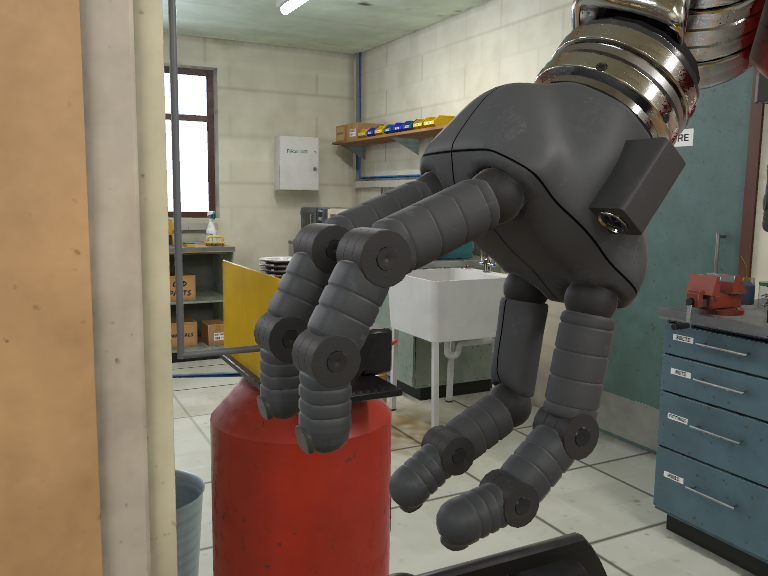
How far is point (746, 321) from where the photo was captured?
7.796ft

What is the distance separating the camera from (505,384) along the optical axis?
296 mm

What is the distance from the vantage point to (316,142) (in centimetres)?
616.2

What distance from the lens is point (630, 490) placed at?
3173mm

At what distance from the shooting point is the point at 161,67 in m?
1.30

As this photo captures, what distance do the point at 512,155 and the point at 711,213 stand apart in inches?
132.43

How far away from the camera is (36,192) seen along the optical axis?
1179 mm

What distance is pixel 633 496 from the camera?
3.11 metres

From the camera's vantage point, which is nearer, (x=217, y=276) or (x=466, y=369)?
(x=466, y=369)

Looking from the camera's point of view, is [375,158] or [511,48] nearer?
[511,48]

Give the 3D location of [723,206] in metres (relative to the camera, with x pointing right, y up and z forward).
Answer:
(1.539, 0.369, 3.181)

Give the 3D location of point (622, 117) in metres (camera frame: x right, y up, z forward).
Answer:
(0.084, 0.060, 0.247)

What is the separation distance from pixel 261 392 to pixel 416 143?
5.44 meters

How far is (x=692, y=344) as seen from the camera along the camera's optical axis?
101.27 inches

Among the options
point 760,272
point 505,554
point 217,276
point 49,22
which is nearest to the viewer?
point 505,554

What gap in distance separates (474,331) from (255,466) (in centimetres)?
256.7

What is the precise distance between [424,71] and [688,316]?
11.583 ft

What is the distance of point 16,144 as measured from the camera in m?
1.16

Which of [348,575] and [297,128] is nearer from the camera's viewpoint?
[348,575]

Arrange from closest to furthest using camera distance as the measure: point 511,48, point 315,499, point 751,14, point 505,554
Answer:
1. point 505,554
2. point 751,14
3. point 315,499
4. point 511,48

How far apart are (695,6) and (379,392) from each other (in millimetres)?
1227

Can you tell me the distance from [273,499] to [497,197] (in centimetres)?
134.1

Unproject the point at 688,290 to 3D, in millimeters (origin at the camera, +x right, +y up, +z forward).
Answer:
(1083, -9, 2497)
